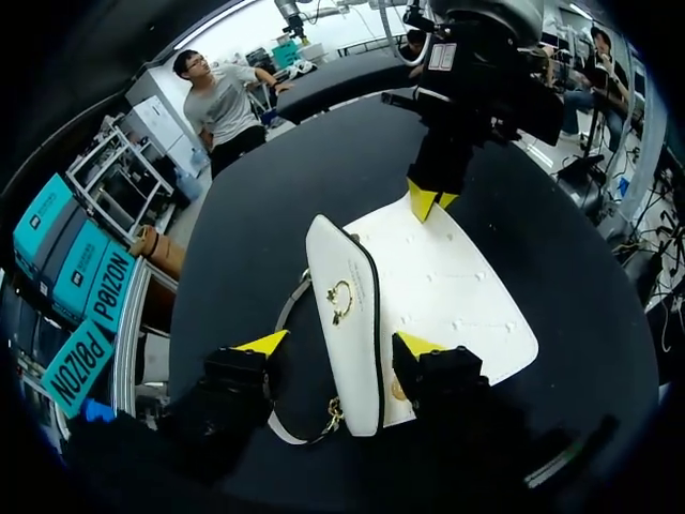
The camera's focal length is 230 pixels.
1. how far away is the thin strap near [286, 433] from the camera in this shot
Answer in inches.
7.0
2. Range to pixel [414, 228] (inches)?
8.1
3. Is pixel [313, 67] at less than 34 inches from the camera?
No.
